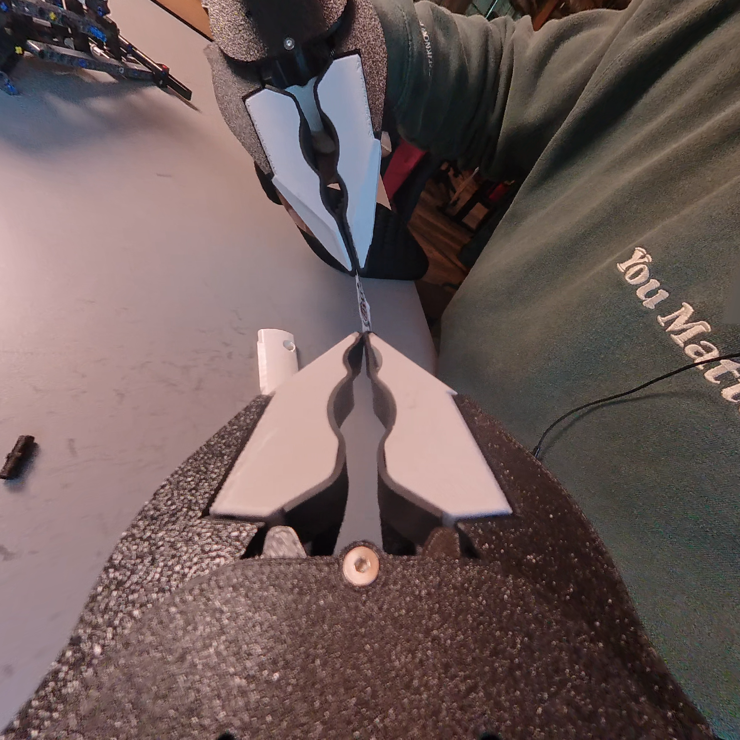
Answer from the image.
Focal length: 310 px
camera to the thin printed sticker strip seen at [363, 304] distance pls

0.182 m

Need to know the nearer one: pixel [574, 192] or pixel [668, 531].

pixel [668, 531]

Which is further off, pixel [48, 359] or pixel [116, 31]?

pixel [116, 31]

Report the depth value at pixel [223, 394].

0.179 m

